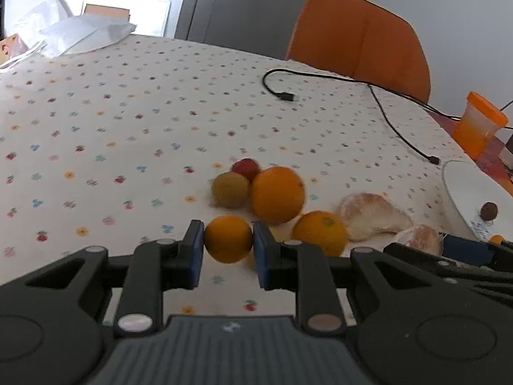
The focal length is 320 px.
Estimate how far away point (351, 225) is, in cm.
24.2
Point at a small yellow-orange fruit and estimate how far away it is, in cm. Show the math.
Pixel: (228, 240)
Opposite edges: (228, 215), (228, 263)
Size in the image = 263 − 215 = 48 px
Actual size ≈ 2.1 cm
Distance from the camera = focal length × actual size / size in the image = 320 × 2.1 / 48 = 14.0 cm
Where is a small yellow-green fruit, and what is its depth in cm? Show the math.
Pixel: (230, 187)
Opposite edges: (211, 190), (248, 190)
Size in the image = 248 − 211 = 37 px
Actual size ≈ 2.6 cm
Distance from the camera = focal length × actual size / size in the image = 320 × 2.6 / 37 = 22.5 cm
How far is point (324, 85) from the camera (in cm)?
52.7
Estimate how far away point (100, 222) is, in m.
0.191
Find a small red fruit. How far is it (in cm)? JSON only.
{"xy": [247, 165], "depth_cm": 24.8}
